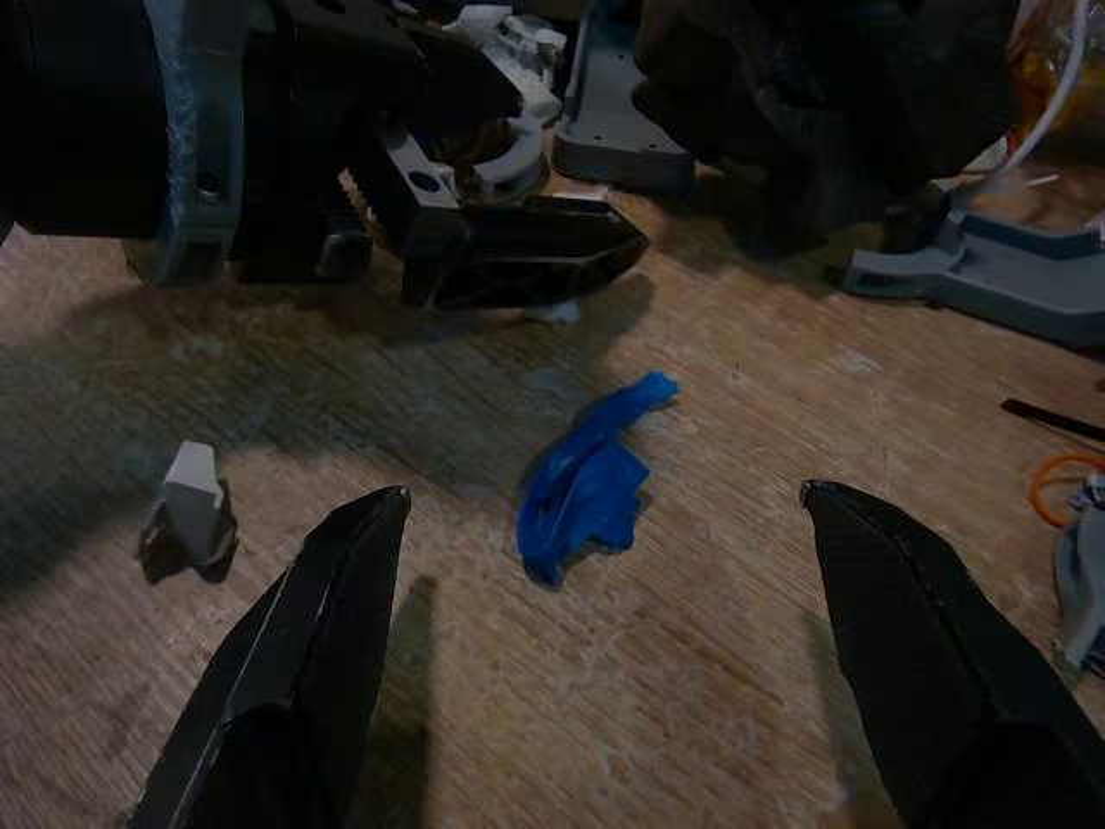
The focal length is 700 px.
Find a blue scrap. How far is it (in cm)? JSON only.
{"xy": [584, 474], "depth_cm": 15.7}
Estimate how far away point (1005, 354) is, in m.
0.214
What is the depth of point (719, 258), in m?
0.236
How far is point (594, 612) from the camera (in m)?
0.140
